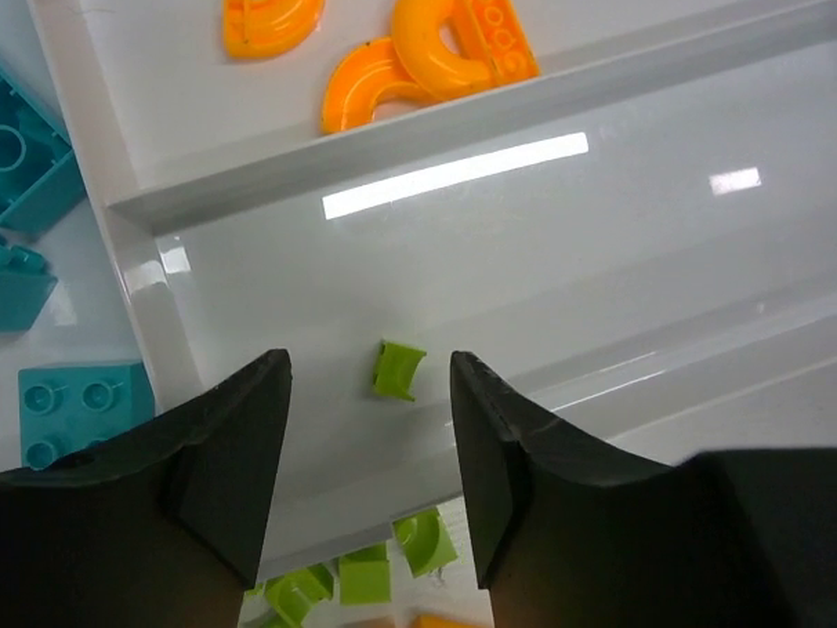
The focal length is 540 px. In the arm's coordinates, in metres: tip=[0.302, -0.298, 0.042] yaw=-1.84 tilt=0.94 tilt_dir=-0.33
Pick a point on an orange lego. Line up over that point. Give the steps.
Orange lego: pixel (264, 26)
Where the gripper would land: (374, 360)
Gap right in the image ≈ -0.034 m
Gap up in the image ≈ 0.104 m
Image right, in the arm's axes = (cos(yaw), sin(yaw)) = (cos(-1.84), sin(-1.84)) = (-0.266, -0.964)
Image up, in the arm's axes = (-sin(yaw), cos(yaw)) = (0.964, -0.266)
Move = gap right × image right + gap up × image up = -0.034 × (-0.266, -0.964) + 0.104 × (0.964, -0.266) = (0.109, 0.005) m
Goal = tip + move = (0.302, -0.298) + (0.109, 0.005) = (0.411, -0.293) m
Distance to move = √(0.109² + 0.005²) = 0.109 m
Lined up before moving (within 0.02 m)? 0.109 ≥ 0.02, so no
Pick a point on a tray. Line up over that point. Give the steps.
Tray: pixel (620, 238)
Where the gripper would land: (374, 360)
Gap right in the image ≈ 0.085 m
Gap up in the image ≈ 0.040 m
Image right, in the arm's axes = (cos(yaw), sin(yaw)) = (cos(-1.84), sin(-1.84)) = (-0.266, -0.964)
Image up, in the arm's axes = (-sin(yaw), cos(yaw)) = (0.964, -0.266)
Move = gap right × image right + gap up × image up = 0.085 × (-0.266, -0.964) + 0.040 × (0.964, -0.266) = (0.016, -0.093) m
Goal = tip + move = (0.302, -0.298) + (0.016, -0.093) = (0.318, -0.391) m
Distance to move = √(0.016² + (-0.093)²) = 0.094 m
Lined up before moving (within 0.02 m)? 0.094 ≥ 0.02, so no
